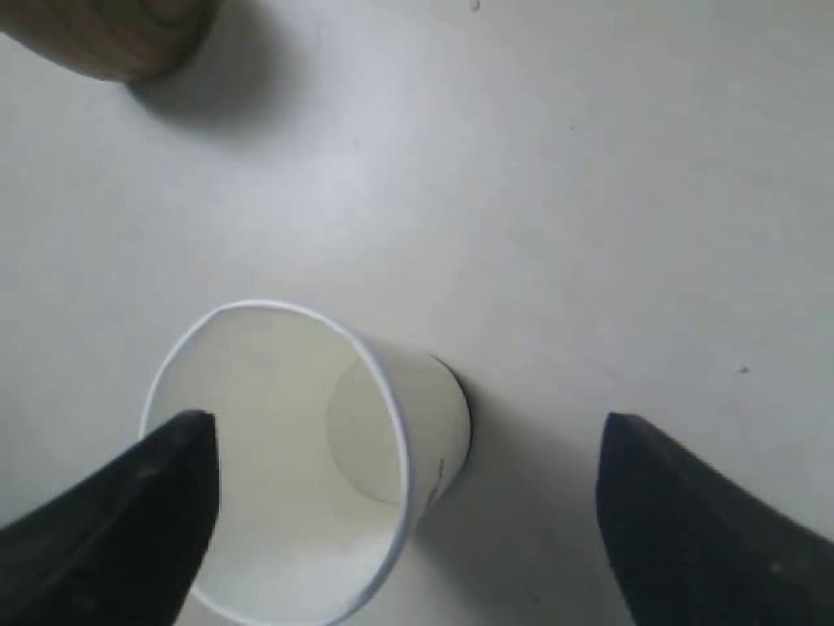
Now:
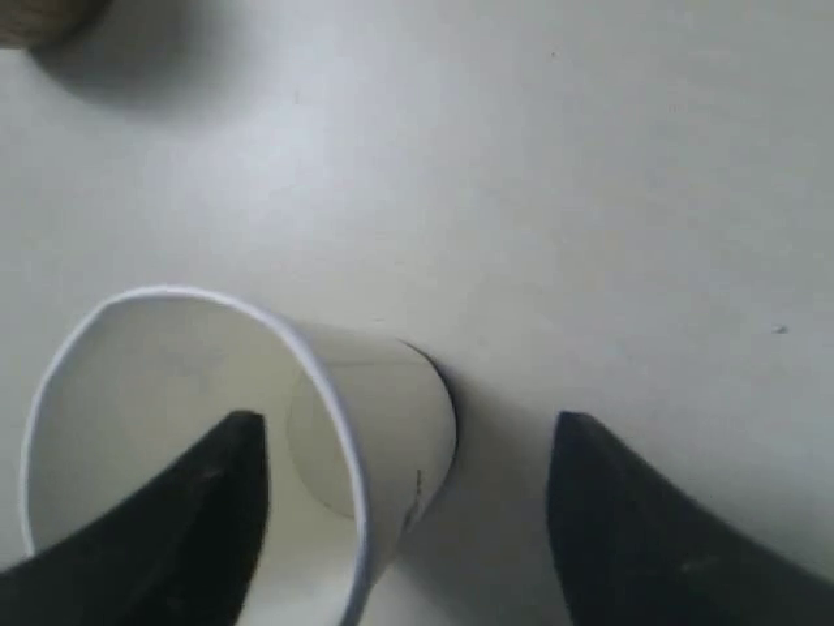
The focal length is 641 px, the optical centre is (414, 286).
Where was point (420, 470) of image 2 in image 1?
[442, 459]
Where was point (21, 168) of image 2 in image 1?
[110, 182]
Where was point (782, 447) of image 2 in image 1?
[738, 464]
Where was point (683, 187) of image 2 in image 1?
[672, 244]
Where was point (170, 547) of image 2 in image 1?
on the gripper
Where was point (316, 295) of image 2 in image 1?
[359, 310]
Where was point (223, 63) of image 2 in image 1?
[293, 107]
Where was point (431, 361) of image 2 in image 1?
[454, 373]
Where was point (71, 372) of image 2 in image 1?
[182, 363]
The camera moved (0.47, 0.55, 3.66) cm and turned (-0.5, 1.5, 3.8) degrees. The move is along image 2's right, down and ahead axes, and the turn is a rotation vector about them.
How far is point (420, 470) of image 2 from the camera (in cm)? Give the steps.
Match in image 1: (442, 459)
Lens distortion: small
Corrected for the turn = (442, 459) rotated by (0.5, -1.5, -3.8) degrees = (436, 451)
Shift in y = 451 - 470 = -19 px
Pixels from centre = 451 - 286 = 165 px
Depth = (focal length * move down - pixels from centre * move ahead) / shift = (641 * 0.55 - 165 * 3.66) / (-19) = (352.55 - 603.9) / (-19) = -251.35 / (-19) = 13.2 cm
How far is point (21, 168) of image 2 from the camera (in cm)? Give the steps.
Match in image 1: (110, 182)
Lens distortion: small
Corrected for the turn = (110, 182) rotated by (0.5, -1.5, -3.8) degrees = (82, 196)
Shift in x = 82 - 21 = 61 px
Pixels from centre = 82 - 414 = -332 px
Depth = (focal length * move right - pixels from centre * move ahead) / shift = (641 * 0.47 - (-332) * 3.66) / 61 = (301.27 - (-1215.12)) / 61 = 1516.39 / 61 = 24.9 cm
